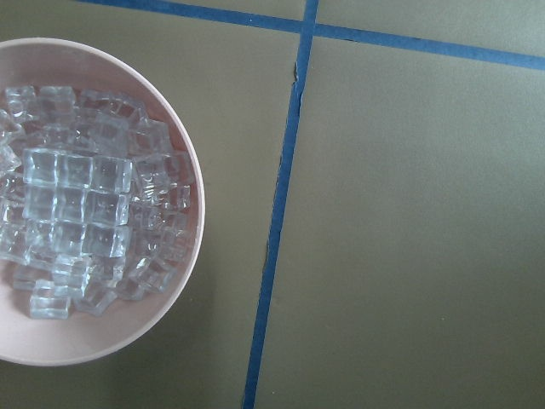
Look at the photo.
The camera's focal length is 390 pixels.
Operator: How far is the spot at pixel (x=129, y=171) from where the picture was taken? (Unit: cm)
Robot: Estimated at 28.1 cm.
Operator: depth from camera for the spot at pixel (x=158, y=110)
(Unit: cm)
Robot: Approximately 27.8 cm.
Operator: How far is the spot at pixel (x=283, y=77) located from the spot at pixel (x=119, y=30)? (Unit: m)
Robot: About 0.142 m, straight-line.
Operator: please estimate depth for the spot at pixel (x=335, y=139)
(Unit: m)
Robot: That's 0.328 m.
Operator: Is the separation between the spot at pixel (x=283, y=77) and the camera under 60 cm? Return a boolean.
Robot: True
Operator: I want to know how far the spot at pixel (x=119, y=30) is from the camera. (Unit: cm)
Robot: I'd estimate 32.8 cm.
